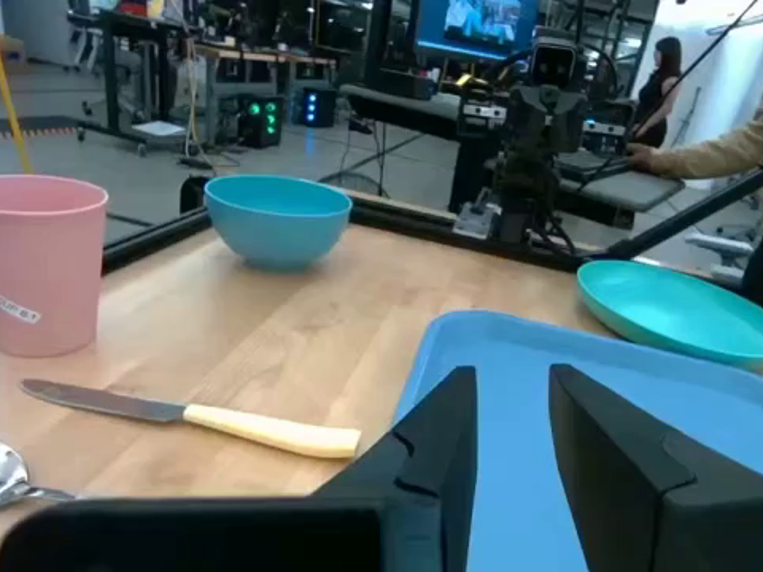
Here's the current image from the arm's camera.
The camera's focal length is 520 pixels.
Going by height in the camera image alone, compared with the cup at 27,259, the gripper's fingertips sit lower.
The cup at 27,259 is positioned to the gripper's left.
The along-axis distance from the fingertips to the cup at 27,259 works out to 8.0 inches.
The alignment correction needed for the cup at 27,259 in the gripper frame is 11.0 inches left and 1.3 inches down.
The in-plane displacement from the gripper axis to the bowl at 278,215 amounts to 7.4 inches left and 1.8 inches down.
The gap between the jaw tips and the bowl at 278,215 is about 17.4 inches.
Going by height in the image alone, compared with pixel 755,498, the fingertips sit higher.
